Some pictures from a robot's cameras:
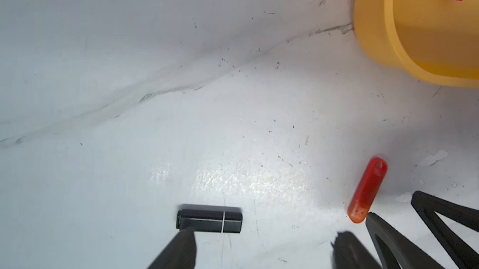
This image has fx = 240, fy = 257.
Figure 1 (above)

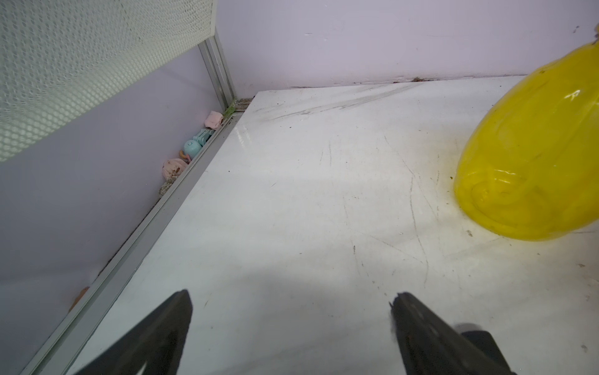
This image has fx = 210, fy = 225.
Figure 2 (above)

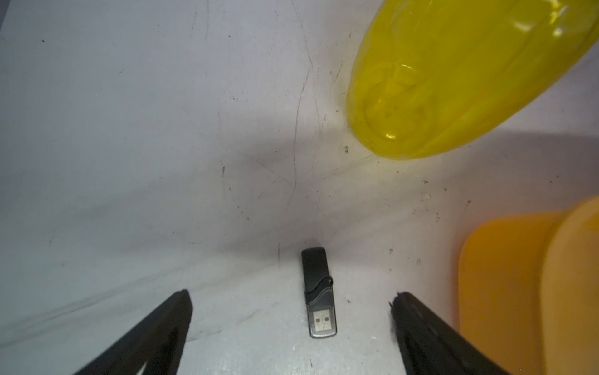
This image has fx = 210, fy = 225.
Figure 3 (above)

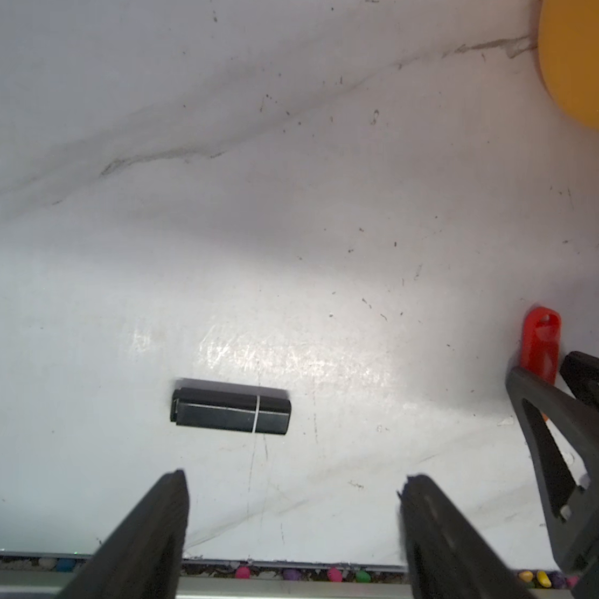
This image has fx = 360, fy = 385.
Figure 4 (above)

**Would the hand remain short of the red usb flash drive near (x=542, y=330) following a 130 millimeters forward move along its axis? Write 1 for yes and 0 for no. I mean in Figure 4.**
0

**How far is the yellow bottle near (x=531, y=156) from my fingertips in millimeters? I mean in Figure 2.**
About 168 millimeters.

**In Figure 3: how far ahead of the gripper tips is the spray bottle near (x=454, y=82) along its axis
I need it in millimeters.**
The spray bottle near (x=454, y=82): 37 millimeters.

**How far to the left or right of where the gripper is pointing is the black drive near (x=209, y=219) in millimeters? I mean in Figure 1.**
Approximately 53 millimeters to the left.

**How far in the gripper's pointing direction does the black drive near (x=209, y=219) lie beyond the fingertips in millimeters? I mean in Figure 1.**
Something like 85 millimeters.

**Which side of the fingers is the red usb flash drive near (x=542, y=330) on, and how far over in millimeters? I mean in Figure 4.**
123 millimeters to the right, roughly.

